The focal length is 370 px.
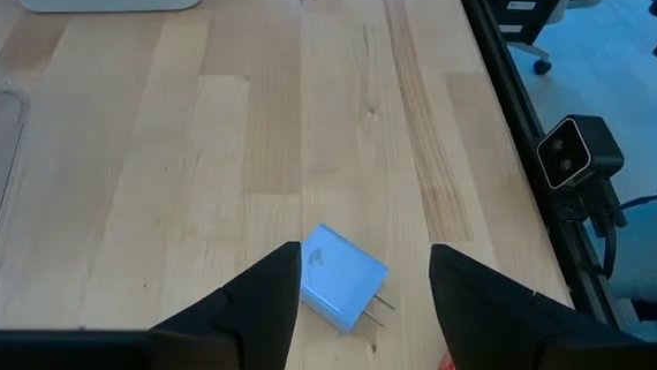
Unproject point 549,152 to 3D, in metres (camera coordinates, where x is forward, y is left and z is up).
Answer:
(0.293, -0.175, 0.026)

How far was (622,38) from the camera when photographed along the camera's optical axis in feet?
5.499

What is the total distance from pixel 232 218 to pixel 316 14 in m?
0.257

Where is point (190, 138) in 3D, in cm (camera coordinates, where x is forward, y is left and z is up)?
(31.3, 11.5, 3.8)

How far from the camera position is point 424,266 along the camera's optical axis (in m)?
0.265

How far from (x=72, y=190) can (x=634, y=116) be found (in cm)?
179.3

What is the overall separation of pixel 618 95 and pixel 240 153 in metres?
1.722

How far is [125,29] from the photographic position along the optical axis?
38.1 cm

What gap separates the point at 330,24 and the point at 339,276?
0.939ft

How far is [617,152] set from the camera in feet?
0.851

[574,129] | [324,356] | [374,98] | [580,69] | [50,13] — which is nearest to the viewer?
[324,356]

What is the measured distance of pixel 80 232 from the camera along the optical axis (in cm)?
26.4

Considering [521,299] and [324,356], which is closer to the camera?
[521,299]

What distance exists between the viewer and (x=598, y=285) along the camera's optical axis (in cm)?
26.4

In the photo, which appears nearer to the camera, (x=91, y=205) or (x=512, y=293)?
(x=512, y=293)

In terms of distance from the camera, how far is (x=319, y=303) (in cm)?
22.2

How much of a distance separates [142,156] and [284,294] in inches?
10.35

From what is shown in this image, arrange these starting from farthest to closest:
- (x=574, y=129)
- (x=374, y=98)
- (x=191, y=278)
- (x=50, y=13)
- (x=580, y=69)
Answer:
(x=580, y=69)
(x=50, y=13)
(x=374, y=98)
(x=574, y=129)
(x=191, y=278)

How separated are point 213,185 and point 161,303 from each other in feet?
0.308

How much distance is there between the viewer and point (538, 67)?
59.78 inches

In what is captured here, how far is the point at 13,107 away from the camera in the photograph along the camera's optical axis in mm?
319

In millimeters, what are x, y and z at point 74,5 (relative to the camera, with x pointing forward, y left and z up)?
(380, 259, 183)

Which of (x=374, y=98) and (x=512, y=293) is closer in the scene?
(x=512, y=293)
